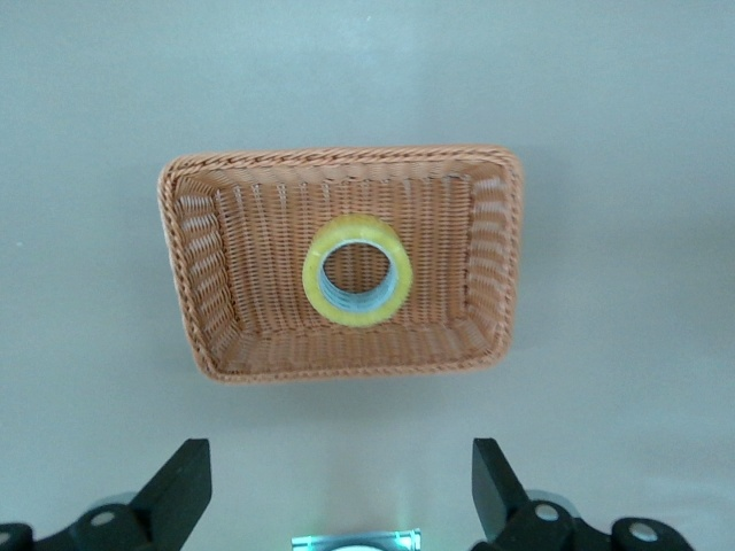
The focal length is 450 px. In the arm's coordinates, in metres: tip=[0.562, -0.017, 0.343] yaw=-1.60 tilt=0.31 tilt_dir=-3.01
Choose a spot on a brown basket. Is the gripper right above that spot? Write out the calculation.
Brown basket: at (244, 212)
Spot straight below the gripper: (343, 226)
Offset right in the picture: about -0.105 m
Offset up in the picture: about 0.008 m
Picture right, in the arm's axes = (cos(yaw), sin(yaw)) = (cos(-1.60), sin(-1.60)) = (-0.029, -1.000)
Picture up, in the arm's axes = (-sin(yaw), cos(yaw)) = (1.000, -0.029)
Move = offset right * picture right + offset up * picture up = -0.105 * (-0.029, -1.000) + 0.008 * (1.000, -0.029) = (0.011, 0.105) m
Goal = tip + move = (0.562, -0.017) + (0.011, 0.105) = (0.573, 0.088) m
Distance to move = sqrt(0.011^2 + 0.105^2) = 0.106 m
Lined up (within 0.02 m)? 0.106 >= 0.02, so no
